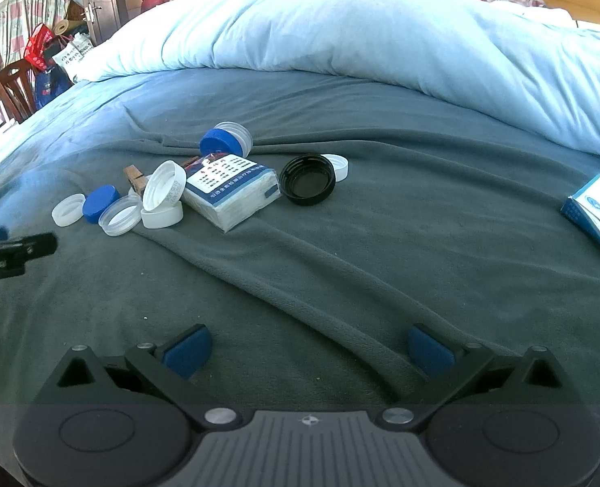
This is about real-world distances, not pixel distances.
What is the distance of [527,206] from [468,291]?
3.80 inches

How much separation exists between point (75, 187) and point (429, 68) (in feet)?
1.489

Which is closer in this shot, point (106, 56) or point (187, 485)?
point (187, 485)

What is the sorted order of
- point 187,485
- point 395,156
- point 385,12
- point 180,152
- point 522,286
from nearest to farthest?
point 187,485 < point 522,286 < point 395,156 < point 180,152 < point 385,12

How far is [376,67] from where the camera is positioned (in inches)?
14.39

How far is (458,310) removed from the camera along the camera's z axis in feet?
0.421

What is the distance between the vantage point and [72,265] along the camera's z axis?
7.24 inches

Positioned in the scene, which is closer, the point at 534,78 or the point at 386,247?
the point at 386,247

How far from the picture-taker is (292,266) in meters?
0.158

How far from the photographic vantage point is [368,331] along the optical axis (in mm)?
131

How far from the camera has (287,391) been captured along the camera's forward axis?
11.8 cm

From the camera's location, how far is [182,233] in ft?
0.608

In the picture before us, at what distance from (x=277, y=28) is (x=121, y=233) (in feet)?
1.331

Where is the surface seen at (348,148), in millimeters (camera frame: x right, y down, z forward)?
(37, -73, 222)

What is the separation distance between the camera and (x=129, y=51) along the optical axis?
558 millimetres

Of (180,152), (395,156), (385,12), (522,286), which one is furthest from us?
(385,12)

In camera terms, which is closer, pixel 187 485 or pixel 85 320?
pixel 187 485

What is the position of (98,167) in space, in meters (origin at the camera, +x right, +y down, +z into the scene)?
(-0.235, -0.090, 0.285)

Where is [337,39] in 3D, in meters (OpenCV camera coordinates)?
(0.051, -0.301, 0.365)

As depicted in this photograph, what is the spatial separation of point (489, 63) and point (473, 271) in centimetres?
29.5

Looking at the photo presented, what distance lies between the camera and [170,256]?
177 mm

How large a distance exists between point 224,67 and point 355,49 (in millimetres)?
275

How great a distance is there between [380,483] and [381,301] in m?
0.104
